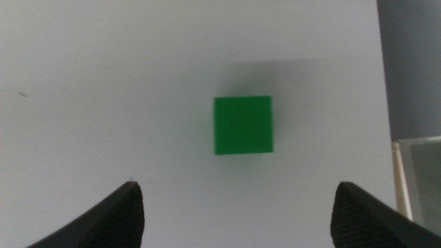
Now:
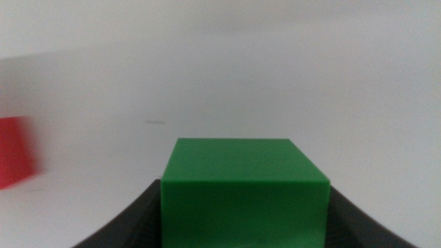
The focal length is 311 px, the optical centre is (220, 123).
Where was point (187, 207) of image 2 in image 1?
moved
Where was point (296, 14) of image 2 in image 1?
[147, 12]
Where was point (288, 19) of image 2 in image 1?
[140, 15]
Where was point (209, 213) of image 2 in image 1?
moved
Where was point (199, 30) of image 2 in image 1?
[63, 17]
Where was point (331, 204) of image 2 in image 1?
on the gripper
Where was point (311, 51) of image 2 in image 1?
[159, 42]
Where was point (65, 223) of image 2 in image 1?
out of view
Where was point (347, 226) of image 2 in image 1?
on the gripper
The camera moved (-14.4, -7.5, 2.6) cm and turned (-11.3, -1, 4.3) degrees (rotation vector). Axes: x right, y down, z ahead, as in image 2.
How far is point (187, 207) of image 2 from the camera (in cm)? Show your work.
Same point in image 1: it moved, so can't triangulate
Depth ~ 10.0 cm
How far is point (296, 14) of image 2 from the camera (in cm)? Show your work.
Same point in image 1: (147, 12)
Lens distortion: small
With the camera's turn undone = (147, 12) rotated by (11.3, 1, -4.3) degrees = (135, -56)
Shift in x = 135 - 296 = -161 px
Pixels from centre = 135 - 220 = -85 px
Depth = (focal length * move right - pixels from centre * move ahead) / shift = (311 * (-14.4) - (-85) * 2.6) / (-161) = (-4478.4 - (-221)) / (-161) = -4257.4 / (-161) = 26.4 cm
